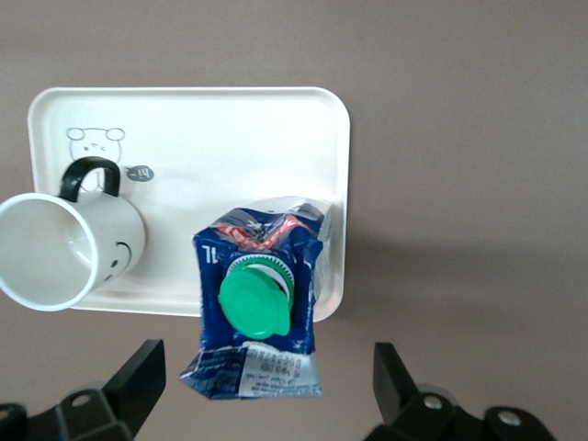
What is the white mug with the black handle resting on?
The mug is resting on the left side of a white tray.
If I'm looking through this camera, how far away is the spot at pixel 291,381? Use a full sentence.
The camera sees the spot at pixel 291,381 at a depth of 16.2 cm.
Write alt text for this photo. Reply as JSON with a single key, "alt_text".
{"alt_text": "A white mug with a black handle and a blue carton with a green cap on a white tray, seen from above with black gripper fingers at the bottom edge."}
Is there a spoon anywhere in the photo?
No, there is no spoon in the photo.
